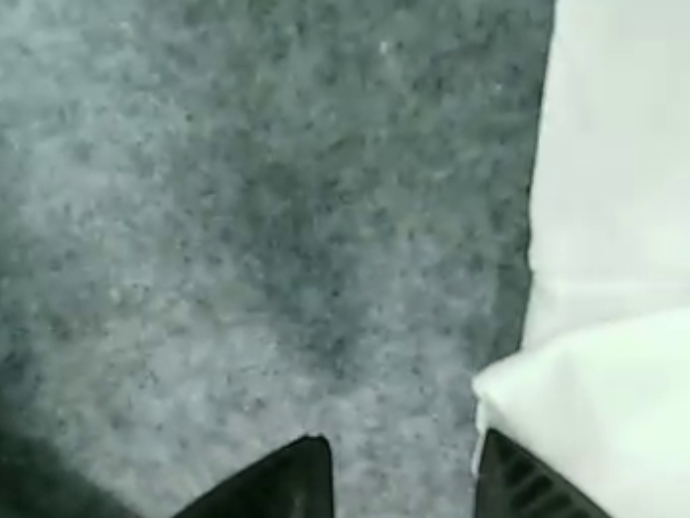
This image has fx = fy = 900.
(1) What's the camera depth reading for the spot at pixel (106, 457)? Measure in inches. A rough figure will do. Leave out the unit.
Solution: 6
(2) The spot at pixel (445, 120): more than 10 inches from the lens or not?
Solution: no
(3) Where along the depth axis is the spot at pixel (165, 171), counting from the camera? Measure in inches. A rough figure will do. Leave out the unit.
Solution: 6
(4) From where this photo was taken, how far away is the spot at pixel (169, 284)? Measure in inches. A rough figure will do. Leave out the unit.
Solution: 6
